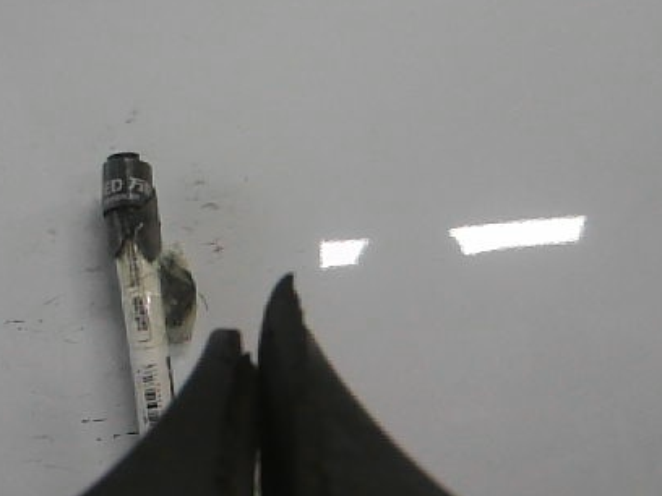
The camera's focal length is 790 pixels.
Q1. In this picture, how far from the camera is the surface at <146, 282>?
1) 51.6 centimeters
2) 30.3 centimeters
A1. 2) 30.3 centimeters

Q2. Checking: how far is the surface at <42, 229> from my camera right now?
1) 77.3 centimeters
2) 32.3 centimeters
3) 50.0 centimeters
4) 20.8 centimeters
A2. 2) 32.3 centimeters

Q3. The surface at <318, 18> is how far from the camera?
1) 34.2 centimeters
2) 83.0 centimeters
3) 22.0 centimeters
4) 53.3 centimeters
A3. 1) 34.2 centimeters

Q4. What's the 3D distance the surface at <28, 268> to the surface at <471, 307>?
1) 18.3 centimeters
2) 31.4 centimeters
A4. 1) 18.3 centimeters

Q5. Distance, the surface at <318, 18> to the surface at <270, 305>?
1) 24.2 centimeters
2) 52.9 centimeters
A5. 1) 24.2 centimeters

